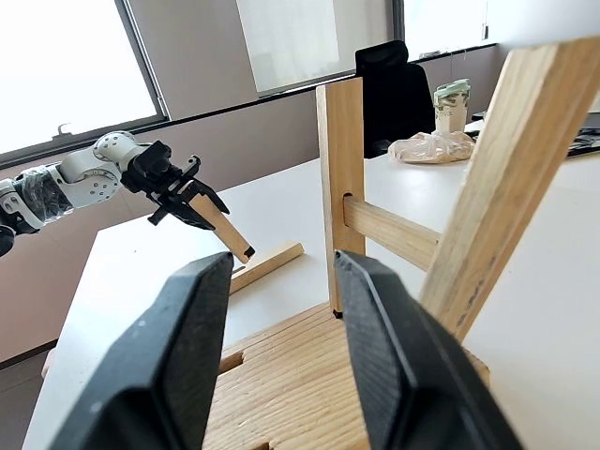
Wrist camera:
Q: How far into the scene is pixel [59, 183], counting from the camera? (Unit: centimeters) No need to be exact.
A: 36 centimeters.
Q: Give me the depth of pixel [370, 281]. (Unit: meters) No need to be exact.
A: 0.07 meters.
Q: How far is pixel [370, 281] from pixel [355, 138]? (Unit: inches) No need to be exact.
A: 7 inches.
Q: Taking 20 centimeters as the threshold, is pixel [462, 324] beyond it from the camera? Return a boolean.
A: False
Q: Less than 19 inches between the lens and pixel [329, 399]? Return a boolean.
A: True
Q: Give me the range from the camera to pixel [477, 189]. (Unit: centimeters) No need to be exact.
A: 12 centimeters.
